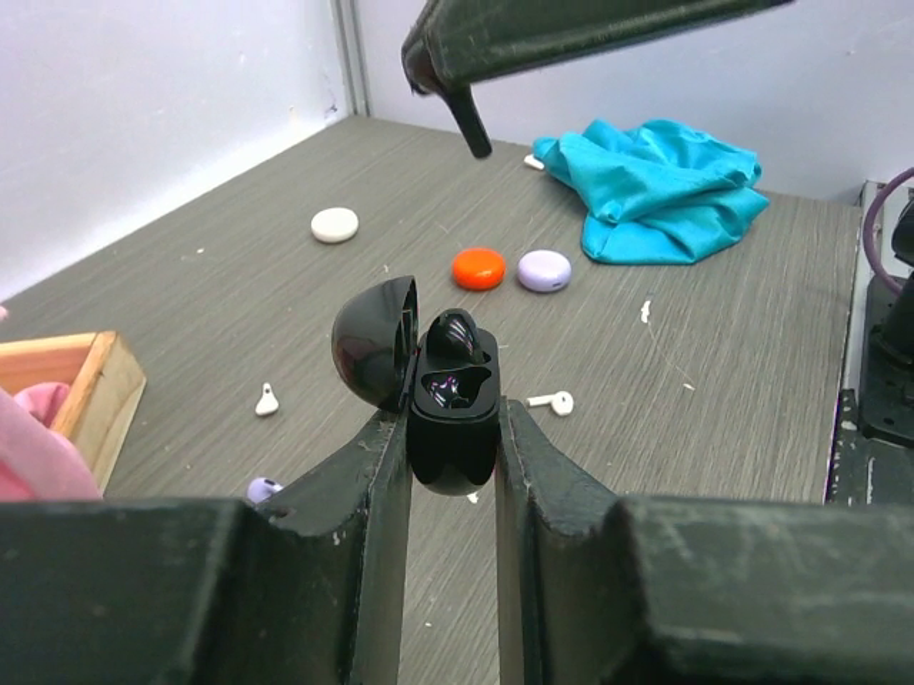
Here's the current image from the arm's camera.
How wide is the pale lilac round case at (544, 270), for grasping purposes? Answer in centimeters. 4.6cm
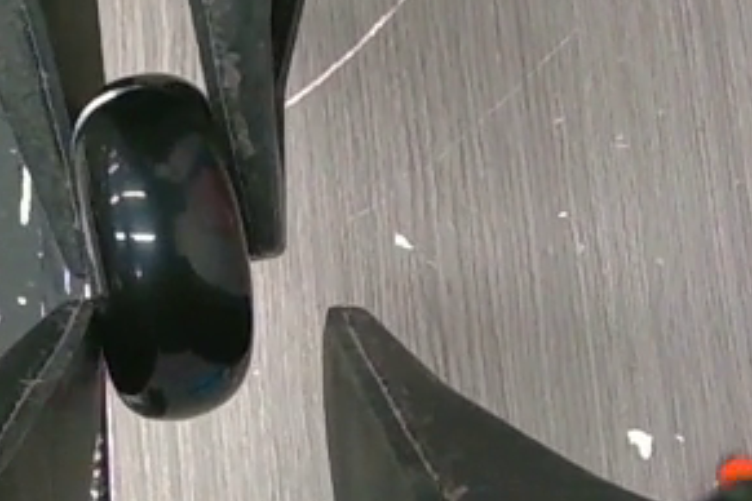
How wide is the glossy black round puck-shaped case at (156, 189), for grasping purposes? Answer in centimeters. 2.0cm
